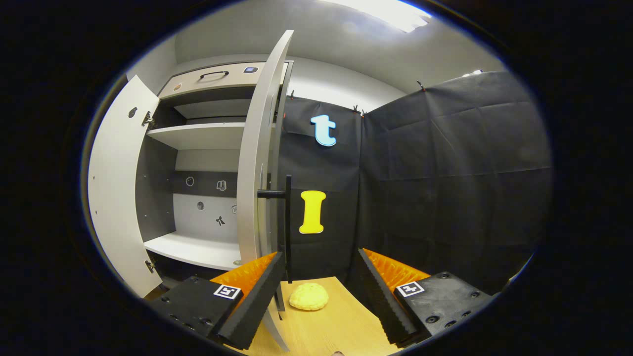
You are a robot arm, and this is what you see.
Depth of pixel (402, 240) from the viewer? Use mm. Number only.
747
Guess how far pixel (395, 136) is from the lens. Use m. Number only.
0.885
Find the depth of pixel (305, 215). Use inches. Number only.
39.7
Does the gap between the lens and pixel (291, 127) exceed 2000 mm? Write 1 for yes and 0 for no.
0
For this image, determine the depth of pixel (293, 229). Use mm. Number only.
990
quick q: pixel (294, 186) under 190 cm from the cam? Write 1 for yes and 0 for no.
1
